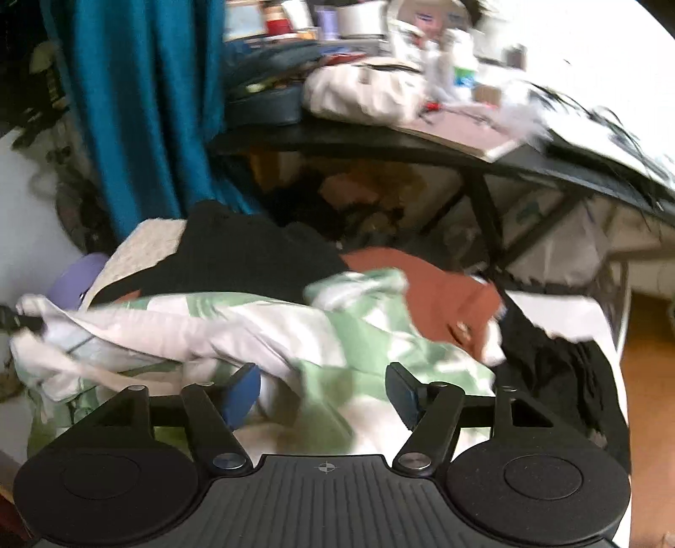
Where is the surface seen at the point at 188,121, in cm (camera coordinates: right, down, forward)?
(-22.2, -28.8, 43.7)

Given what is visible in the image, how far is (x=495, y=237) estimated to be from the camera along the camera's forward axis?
1.812ft

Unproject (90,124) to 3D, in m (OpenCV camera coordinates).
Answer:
(-0.368, -0.270, 0.344)

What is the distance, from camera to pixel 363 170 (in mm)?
896

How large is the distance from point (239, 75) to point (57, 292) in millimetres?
1438

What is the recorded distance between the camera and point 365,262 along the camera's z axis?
0.43m

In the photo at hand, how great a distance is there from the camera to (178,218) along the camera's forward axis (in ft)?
1.85

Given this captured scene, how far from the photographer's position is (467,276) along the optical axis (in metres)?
0.40

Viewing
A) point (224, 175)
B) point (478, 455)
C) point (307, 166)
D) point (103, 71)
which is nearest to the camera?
point (478, 455)

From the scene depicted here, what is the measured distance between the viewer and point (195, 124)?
0.45m

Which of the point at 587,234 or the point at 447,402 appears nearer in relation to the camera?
the point at 447,402

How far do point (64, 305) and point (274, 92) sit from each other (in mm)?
1470

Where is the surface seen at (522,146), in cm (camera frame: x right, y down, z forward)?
(33.3, -24.6, 40.4)

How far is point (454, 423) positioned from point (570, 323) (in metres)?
0.53

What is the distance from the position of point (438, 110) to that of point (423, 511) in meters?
0.64

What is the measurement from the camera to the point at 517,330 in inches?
15.37

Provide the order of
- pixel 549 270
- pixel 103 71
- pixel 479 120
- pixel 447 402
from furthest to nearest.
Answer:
1. pixel 549 270
2. pixel 479 120
3. pixel 103 71
4. pixel 447 402

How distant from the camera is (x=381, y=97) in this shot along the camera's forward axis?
41.0 centimetres

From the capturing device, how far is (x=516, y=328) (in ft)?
1.29

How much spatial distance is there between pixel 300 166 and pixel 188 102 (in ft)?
1.78

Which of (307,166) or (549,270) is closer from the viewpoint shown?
(549,270)

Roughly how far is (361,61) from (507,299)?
0.49 m

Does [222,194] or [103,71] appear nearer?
[103,71]
